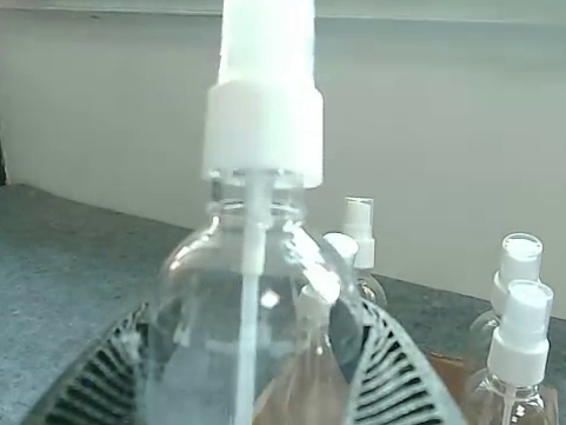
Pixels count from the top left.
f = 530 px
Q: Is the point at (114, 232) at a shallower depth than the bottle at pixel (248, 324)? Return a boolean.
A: False
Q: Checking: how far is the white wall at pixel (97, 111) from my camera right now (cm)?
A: The camera is 62.6 cm from the white wall at pixel (97, 111).
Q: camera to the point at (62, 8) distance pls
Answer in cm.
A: Estimated at 56.6 cm.
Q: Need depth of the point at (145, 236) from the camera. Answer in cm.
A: Somewhere near 59.9 cm.
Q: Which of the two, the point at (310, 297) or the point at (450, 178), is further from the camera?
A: The more distant is the point at (450, 178).
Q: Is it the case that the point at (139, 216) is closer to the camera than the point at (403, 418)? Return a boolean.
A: False
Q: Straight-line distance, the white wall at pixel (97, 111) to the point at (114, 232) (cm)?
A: Around 14.7 cm.
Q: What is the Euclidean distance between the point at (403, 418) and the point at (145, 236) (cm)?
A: It's about 54.5 cm.
